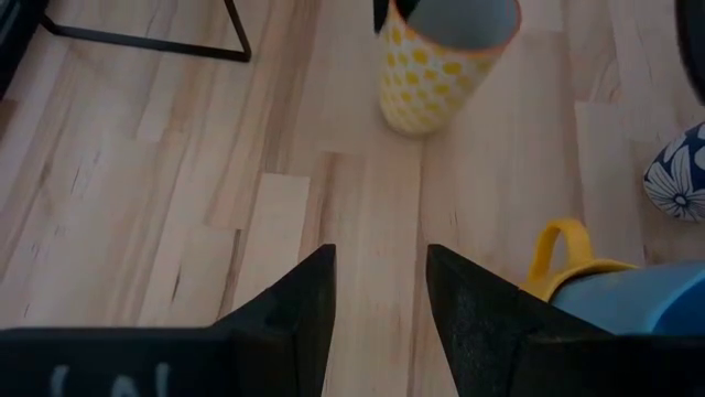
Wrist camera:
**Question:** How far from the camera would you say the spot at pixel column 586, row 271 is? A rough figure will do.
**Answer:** The camera is 0.19 metres from the spot at pixel column 586, row 271.

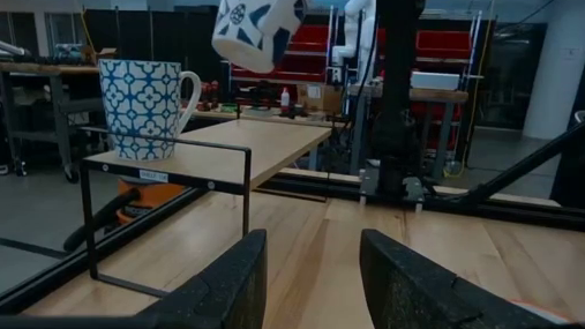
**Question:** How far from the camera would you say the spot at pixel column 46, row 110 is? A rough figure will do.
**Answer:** The camera is 3.35 metres from the spot at pixel column 46, row 110.

